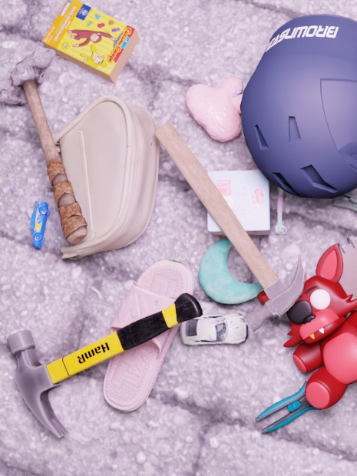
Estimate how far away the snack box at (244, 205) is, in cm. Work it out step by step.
Edges: (251, 170), (252, 235)
True span ≈ 10.1 cm
Apparent span = sqrt((252 - 251)^2 + (235 - 170)^2) = 65 px
Focal length ≈ 700 px
Depth = focal length * true span / apparent span = 700 * 10.1 / 65 = 108.8 cm
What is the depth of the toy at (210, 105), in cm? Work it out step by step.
Edges: (225, 78), (225, 142)
True span ≈ 10.3 cm
Apparent span = 142 - 78 = 64 px
Depth = focal length * true span / apparent span = 700 * 10.3 / 64 = 112.7 cm
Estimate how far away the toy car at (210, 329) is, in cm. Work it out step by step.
Edges: (179, 332), (250, 330)
True span ≈ 10.9 cm
Apparent span = sqrt((250 - 179)^2 + (332 - 330)^2) = 71 px
Depth = focal length * true span / apparent span = 700 * 10.9 / 71 = 107.5 cm
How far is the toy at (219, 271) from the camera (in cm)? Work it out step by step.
Edges: (209, 247), (246, 301)
True span ≈ 10.2 cm
Apparent span = sqrt((246 - 209)^2 + (301 - 247)^2) = 65 px
Depth = focal length * true span / apparent span = 700 * 10.2 / 65 = 109.8 cm
